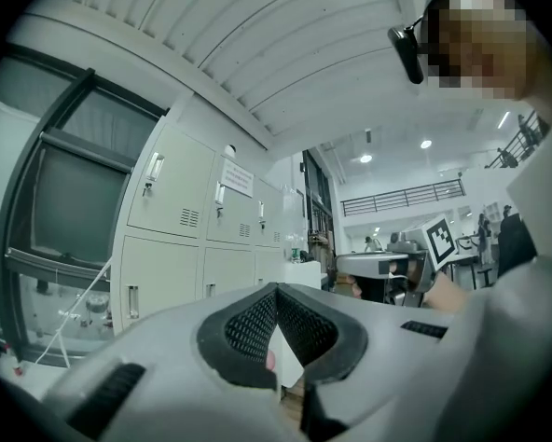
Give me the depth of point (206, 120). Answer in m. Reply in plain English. Depth: 1.05 m.
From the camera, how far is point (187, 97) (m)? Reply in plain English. 0.85 m from the camera.
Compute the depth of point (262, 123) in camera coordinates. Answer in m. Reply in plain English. Maybe 1.55 m.
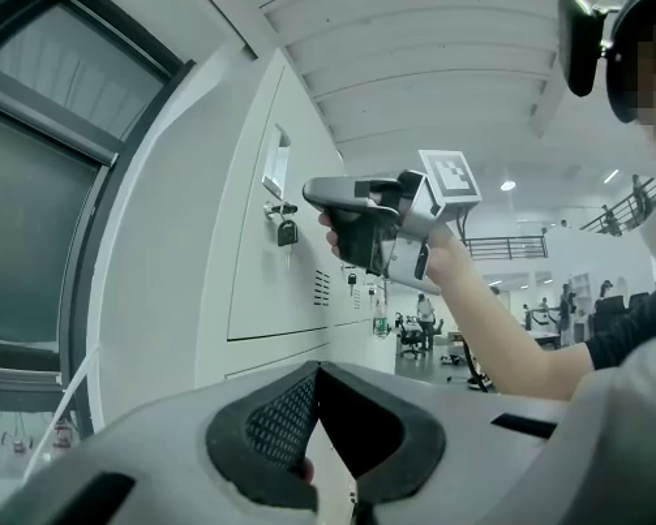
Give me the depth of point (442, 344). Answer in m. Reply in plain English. Depth: 4.59 m.
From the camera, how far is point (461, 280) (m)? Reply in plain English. 0.21 m from the camera.
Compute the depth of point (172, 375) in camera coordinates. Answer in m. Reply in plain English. Maybe 0.13 m.
